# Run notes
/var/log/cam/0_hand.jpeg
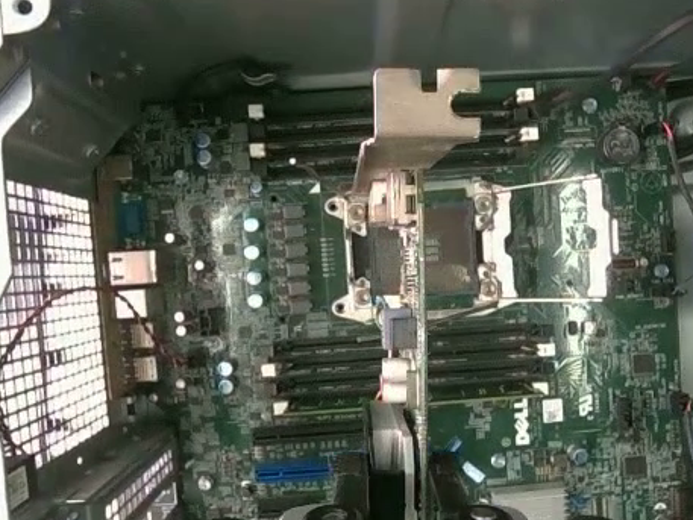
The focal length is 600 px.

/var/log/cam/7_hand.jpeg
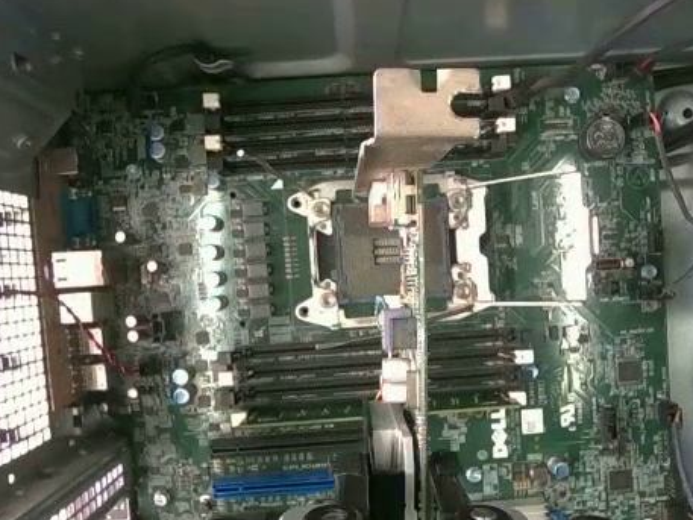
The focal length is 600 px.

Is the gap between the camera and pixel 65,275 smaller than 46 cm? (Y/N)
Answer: Y.
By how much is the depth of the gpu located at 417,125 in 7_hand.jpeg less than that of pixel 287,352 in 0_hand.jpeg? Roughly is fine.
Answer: 21 cm.
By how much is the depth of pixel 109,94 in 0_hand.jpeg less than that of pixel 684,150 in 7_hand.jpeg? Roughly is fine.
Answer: 6 cm.
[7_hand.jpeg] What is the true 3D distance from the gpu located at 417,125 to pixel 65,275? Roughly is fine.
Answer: 22 cm.
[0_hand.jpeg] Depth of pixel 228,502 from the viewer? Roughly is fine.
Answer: 33 cm.
